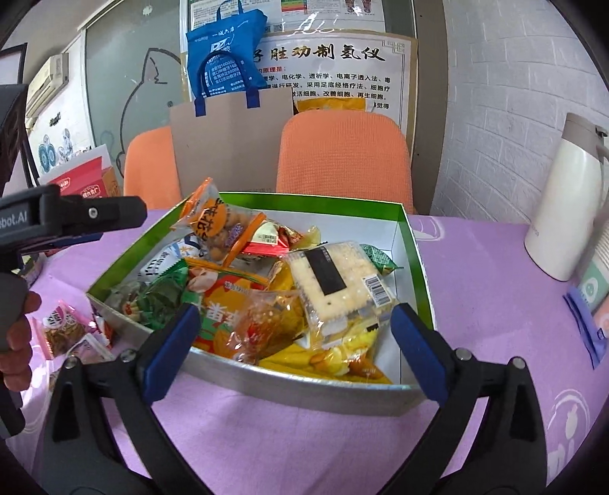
> Depth reading at point (279, 216)? I need it in centimeters.
29.5 cm.
> Can you tell if point (388, 289) is closer to the camera than point (411, 252)? Reply YES or NO.
YES.
> I'd like the distance from the camera to point (332, 112). I need it in centimeters.
55.0 cm.
> What's the 3D distance point (196, 110) to point (332, 112)? I need it in centimeters.
42.8 cm.
> please estimate depth for point (196, 110)
I need it in centimeters.
62.4 cm.
> Depth estimate for point (113, 203), please. I need it in centimeters.
9.3 cm.
> How far off is point (319, 351) from whoever took this picture? I need it in centimeters.
13.5 cm.
> distance point (411, 252) and point (388, 289)
I need it in centimeters.
5.9 cm.
